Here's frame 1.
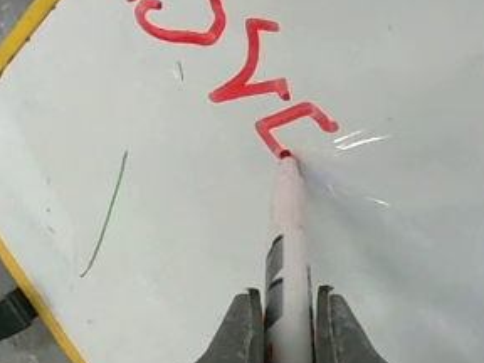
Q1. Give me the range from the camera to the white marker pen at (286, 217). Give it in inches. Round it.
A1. 7

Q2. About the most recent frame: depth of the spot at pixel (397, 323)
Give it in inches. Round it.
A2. 7

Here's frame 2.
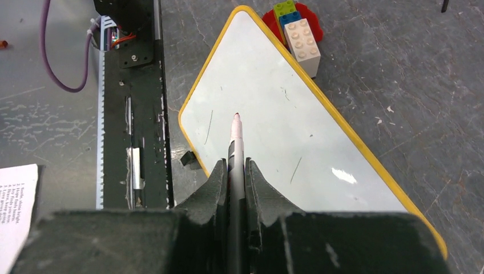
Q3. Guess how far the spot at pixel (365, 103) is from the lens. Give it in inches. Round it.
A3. 15

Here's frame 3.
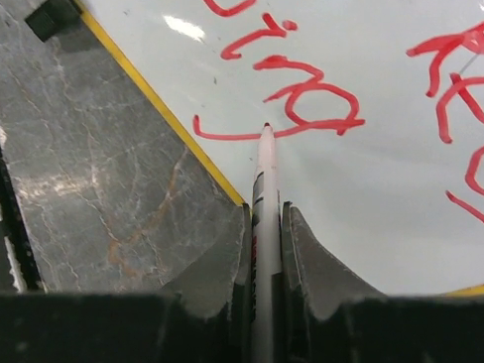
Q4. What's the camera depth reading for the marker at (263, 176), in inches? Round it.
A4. 6

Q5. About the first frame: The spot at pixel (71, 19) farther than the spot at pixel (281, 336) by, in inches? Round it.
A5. 3

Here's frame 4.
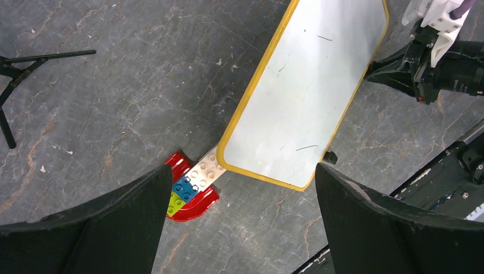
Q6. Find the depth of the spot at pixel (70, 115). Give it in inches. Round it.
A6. 15

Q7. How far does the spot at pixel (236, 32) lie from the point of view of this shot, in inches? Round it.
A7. 15

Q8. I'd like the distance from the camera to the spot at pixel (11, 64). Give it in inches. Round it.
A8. 14

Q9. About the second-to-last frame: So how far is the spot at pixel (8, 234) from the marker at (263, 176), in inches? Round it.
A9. 6

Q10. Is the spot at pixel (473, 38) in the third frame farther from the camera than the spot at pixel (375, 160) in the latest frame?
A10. no

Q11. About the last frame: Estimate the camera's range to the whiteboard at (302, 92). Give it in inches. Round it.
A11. 11

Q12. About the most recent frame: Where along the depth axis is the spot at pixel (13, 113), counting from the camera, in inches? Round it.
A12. 14

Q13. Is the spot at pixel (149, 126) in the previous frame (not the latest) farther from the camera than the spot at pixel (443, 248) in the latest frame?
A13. yes

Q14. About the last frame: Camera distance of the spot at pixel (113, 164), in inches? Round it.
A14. 15

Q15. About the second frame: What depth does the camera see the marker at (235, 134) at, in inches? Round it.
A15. 7

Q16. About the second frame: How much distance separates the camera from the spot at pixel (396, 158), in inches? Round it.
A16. 14

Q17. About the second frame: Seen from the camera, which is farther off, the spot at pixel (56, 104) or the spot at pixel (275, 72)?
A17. spot at pixel (56, 104)

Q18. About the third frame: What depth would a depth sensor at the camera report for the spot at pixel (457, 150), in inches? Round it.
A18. 7

